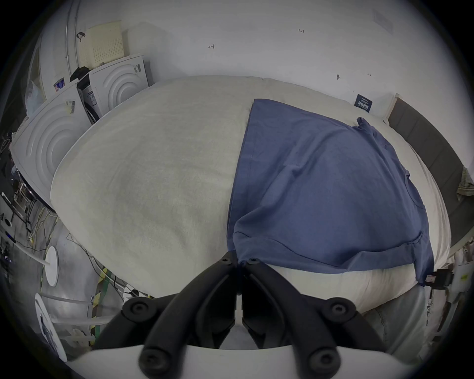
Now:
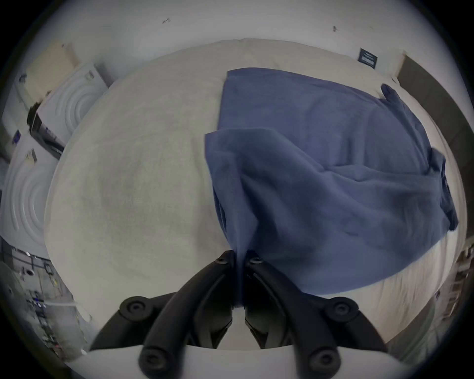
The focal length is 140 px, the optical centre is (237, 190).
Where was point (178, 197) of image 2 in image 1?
[226, 139]
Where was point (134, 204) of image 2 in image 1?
[196, 140]
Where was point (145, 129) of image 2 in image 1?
[203, 113]
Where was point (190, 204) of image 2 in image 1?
[232, 143]
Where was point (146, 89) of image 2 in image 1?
[198, 94]
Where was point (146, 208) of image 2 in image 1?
[205, 141]
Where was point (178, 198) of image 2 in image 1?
[226, 140]
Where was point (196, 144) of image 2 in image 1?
[237, 125]
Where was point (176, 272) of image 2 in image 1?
[218, 165]
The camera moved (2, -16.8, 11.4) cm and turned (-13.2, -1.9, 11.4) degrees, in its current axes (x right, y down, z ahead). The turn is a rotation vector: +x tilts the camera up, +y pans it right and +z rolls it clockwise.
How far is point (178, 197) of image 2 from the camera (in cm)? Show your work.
In image 1: (226, 139)
Lens distortion: small
Corrected for the turn = (226, 139) rotated by (13.2, 1.9, -11.4) degrees = (215, 102)
Parallax in y = 102 - 197 = -95 px
Pixels from centre = 102 - 190 = -88 px
Depth = (focal length * move down - pixels from centre * move ahead) / parallax = (140 * (-16.8) - (-88) * 11.4) / (-95) = (-2352 - (-1003.2)) / (-95) = -1348.8 / (-95) = 14.2 cm
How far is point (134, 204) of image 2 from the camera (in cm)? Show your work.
In image 1: (196, 140)
Lens distortion: too large to triangulate
Depth ~ 14.1 cm
